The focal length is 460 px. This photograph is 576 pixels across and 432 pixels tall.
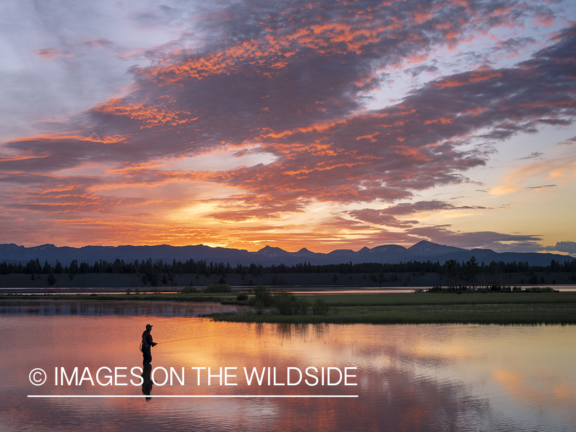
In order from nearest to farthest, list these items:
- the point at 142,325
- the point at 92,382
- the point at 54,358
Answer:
the point at 92,382 < the point at 54,358 < the point at 142,325

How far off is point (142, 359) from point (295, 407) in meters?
14.1

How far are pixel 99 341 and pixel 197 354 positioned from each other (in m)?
10.5

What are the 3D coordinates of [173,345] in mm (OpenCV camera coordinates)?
(-8057, 9217, 32411)

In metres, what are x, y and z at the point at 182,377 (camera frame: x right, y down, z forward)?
(-5.05, 7.78, 21.99)

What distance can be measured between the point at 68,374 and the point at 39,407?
6.38 metres

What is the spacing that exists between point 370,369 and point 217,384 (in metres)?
7.80

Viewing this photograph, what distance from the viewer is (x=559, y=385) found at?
19.9 metres

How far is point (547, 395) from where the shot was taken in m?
18.3

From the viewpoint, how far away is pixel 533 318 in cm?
4652

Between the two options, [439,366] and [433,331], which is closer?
[439,366]

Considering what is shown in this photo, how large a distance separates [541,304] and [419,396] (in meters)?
56.8

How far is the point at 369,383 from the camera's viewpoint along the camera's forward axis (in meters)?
20.1

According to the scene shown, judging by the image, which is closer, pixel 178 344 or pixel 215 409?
pixel 215 409

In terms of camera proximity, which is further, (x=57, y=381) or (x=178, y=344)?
(x=178, y=344)

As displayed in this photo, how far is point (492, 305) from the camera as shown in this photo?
6402cm

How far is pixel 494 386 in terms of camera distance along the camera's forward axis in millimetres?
19599

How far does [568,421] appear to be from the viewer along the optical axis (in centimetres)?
1495

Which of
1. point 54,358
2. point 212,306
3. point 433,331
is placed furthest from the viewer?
point 212,306

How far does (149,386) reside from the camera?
20285 millimetres

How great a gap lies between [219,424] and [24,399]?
904 cm

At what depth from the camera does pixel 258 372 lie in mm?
22787

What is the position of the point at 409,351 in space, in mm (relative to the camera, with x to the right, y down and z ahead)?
(7647, 8527, 28527)
